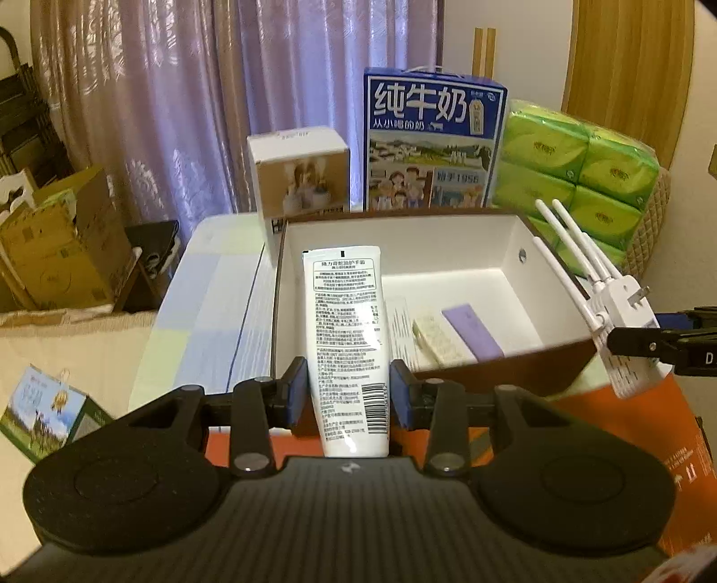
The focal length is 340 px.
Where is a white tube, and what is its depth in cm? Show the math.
Position in the image: (347, 326)
Edges: (306, 354), (388, 350)
Apparent span = sqrt((388 - 306)^2 + (354 - 350)^2) = 82 px
Physical span ≈ 3.8 cm
Distance from the camera = focal length * physical span / apparent span = 340 * 3.8 / 82 = 15.8 cm
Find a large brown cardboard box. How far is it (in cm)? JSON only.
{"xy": [68, 264], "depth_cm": 76.0}
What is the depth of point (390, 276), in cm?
50.4
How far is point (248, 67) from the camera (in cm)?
106.2
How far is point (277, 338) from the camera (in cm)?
27.9
